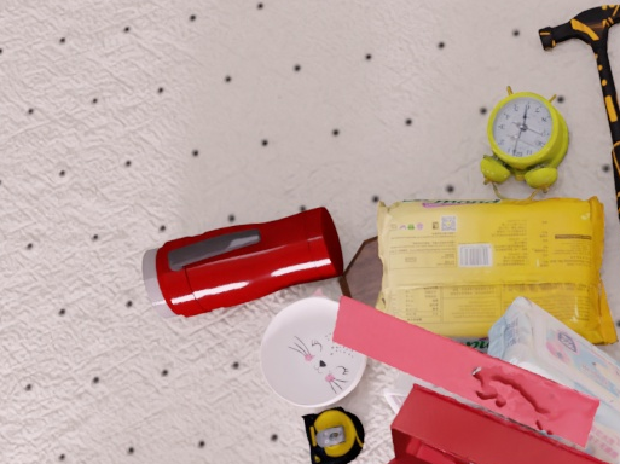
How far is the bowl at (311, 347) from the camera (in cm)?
116.2
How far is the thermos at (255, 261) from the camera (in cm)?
116.8
